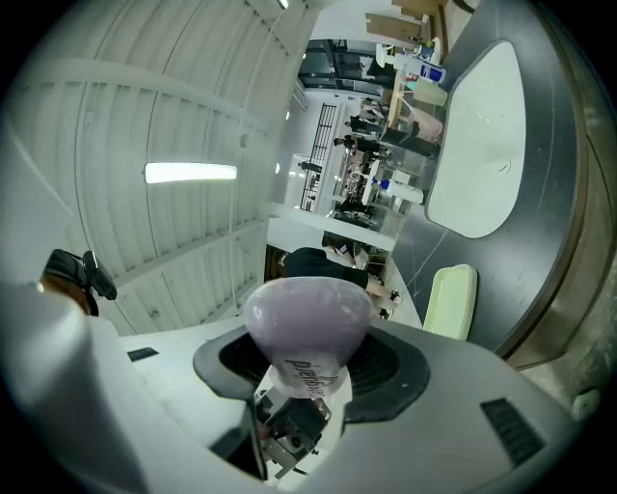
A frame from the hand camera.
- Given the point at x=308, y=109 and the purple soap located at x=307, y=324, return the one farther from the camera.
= point at x=308, y=109
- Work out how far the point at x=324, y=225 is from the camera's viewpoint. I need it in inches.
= 106.3
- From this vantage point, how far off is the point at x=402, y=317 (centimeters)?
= 136.8
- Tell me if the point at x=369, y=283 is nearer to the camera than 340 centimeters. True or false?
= True
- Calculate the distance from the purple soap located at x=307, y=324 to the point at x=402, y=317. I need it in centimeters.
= 185.1
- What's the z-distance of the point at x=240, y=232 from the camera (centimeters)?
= 254.1
